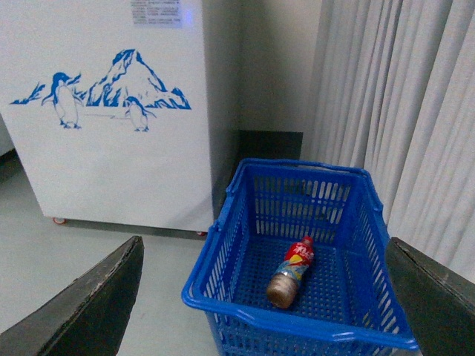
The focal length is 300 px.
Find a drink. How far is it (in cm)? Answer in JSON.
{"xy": [284, 285], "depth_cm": 64.1}
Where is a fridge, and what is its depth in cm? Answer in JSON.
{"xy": [119, 88], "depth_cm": 59.7}
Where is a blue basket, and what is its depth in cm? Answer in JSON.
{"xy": [345, 311], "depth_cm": 63.3}
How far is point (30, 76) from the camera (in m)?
0.594
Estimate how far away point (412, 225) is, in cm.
56.0
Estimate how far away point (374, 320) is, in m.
0.522
